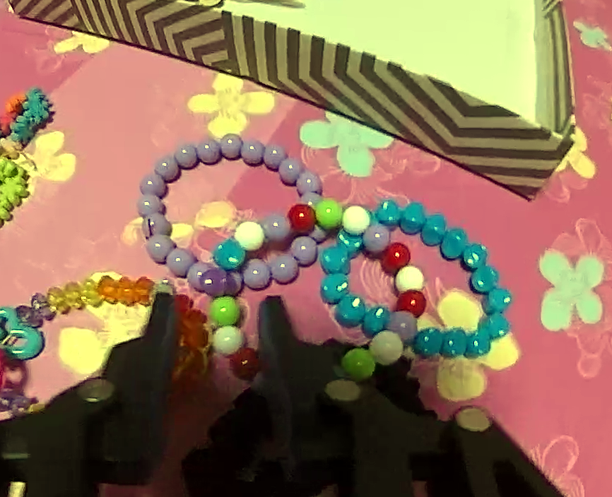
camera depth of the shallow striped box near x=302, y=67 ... 17 centimeters
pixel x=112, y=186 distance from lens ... 16 centimeters
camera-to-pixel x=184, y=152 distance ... 16 centimeters
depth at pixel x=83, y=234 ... 15 centimeters
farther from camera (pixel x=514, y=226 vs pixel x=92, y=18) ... pixel x=92, y=18
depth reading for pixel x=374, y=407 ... 8 centimeters
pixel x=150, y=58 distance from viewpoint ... 20 centimeters
